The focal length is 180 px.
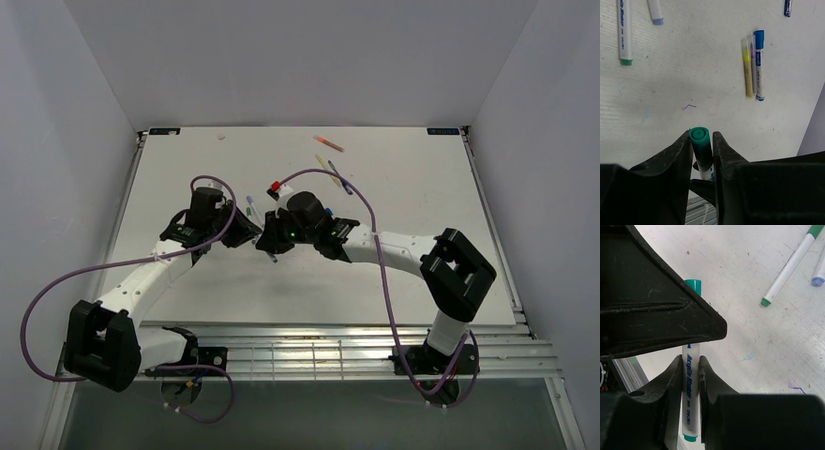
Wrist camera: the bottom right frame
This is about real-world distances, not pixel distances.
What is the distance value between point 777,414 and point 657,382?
0.069 metres

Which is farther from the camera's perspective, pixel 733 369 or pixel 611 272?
pixel 733 369

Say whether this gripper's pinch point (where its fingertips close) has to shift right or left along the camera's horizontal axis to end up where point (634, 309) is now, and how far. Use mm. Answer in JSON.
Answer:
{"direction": "left", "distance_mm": 24}

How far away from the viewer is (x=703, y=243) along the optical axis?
0.973 feet

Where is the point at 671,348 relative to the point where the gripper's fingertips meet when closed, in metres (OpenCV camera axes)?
(-0.053, 0.001, 0.162)

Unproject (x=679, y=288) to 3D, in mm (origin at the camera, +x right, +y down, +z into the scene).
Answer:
(-19, -28, 106)

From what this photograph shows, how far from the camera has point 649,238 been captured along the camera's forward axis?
357mm

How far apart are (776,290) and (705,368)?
16.5 cm

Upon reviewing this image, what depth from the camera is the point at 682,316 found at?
110mm

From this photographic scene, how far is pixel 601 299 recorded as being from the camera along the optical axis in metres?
0.090

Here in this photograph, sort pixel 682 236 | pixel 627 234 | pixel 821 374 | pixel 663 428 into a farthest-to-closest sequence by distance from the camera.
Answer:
pixel 682 236 > pixel 821 374 > pixel 627 234 > pixel 663 428

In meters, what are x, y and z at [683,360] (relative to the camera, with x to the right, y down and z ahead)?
(-0.021, 0.017, 0.131)

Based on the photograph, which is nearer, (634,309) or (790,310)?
(634,309)

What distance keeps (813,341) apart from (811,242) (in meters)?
0.116

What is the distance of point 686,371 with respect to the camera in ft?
0.426

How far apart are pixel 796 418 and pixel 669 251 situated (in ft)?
1.160

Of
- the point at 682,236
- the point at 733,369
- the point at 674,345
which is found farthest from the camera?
the point at 682,236

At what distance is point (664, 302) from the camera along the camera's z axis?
0.104 m

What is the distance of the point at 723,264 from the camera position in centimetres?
27.8

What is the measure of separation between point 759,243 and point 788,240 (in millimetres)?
37

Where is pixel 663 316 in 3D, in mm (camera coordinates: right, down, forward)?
(-29, -12, 105)

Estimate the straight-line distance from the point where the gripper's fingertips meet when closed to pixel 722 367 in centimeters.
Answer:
12.3

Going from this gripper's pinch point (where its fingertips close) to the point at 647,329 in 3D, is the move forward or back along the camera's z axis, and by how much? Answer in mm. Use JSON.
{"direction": "back", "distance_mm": 44}

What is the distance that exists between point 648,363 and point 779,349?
225 millimetres

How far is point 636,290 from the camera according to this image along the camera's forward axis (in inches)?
3.79

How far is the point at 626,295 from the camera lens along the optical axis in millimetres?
95
